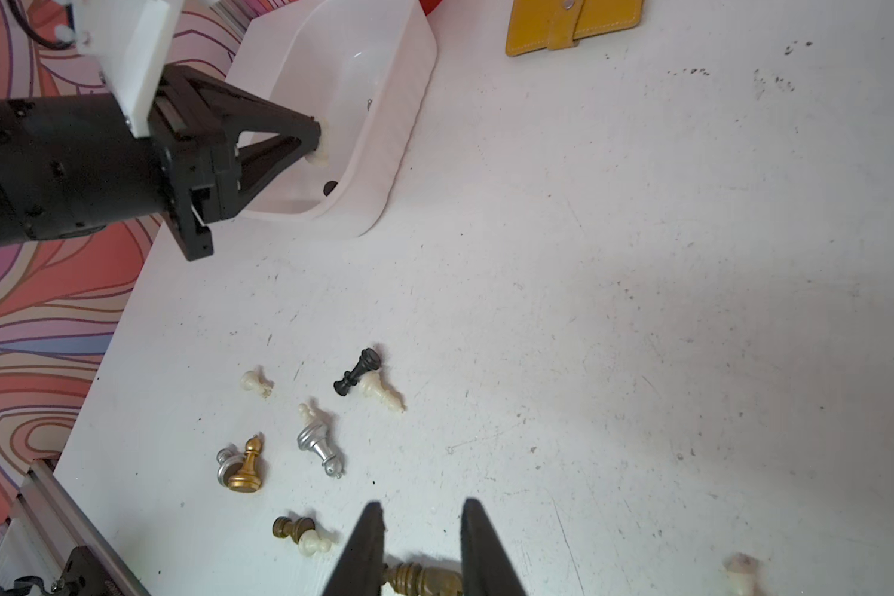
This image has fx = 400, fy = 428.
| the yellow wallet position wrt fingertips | Right: 12.1 centimeters, then up: 14.0 centimeters, then forward: 32.6 centimeters |
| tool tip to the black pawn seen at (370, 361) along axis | 19.2 centimeters |
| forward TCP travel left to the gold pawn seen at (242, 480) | 16.5 centimeters |
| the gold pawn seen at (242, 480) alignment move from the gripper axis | Left: 15.0 centimeters, then down: 18.8 centimeters |
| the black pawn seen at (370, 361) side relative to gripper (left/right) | Left |
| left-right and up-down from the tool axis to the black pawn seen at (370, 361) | Left: 4.4 centimeters, then down: 9.6 centimeters |
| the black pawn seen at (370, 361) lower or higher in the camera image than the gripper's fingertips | Higher |
